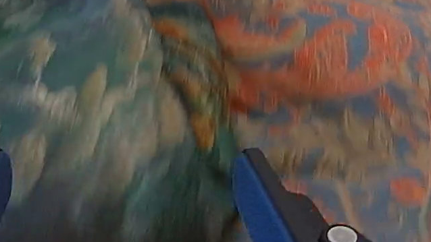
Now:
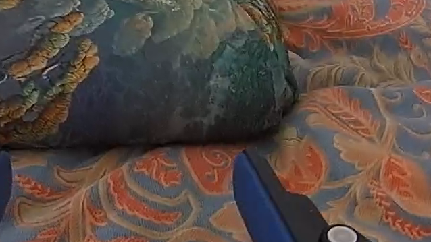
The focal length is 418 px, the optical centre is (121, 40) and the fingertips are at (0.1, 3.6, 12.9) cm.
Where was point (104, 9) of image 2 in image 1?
out of view
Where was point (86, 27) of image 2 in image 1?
out of view
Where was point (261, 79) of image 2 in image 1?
[190, 217]
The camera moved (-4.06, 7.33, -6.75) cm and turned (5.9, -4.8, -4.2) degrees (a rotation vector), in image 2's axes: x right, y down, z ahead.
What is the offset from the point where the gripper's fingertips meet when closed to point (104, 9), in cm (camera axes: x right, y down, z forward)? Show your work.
Match in image 1: out of view, so can't triangulate
Depth by eye ≈ 25.5 cm
Right of the camera = (x - centre x) · depth / focal length = (104 - 121) · 25.5 / 418 = -1.0 cm
Down from the camera = (y - centre y) · depth / focal length = (9 - 40) · 25.5 / 418 = -1.9 cm
From the fingertips = (right, down, depth) - fingertips = (-1.0, -1.9, 25.5) - (0.1, 3.6, 12.9) = (-1.1, -5.5, 12.6) cm
Between the fingers? no
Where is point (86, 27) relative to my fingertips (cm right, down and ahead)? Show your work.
Match in image 1: out of view, so can't triangulate
Depth by eye ≈ 24.2 cm
Right of the camera = (x - centre x) · depth / focal length = (86 - 121) · 24.2 / 418 = -2.0 cm
Down from the camera = (y - centre y) · depth / focal length = (27 - 40) · 24.2 / 418 = -0.8 cm
From the fingertips = (right, down, depth) - fingertips = (-2.0, -0.8, 24.2) - (0.1, 3.6, 12.9) = (-2.1, -4.4, 11.3) cm
Between the fingers? no
